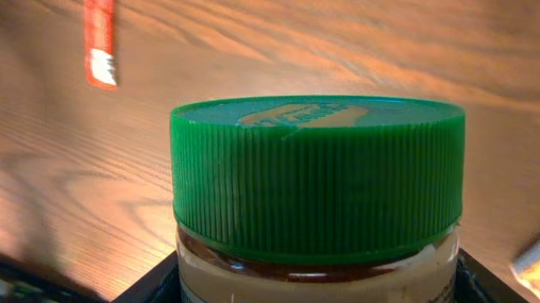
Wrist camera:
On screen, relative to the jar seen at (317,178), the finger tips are lower.
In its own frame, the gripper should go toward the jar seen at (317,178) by 0.001m right and 0.043m up.
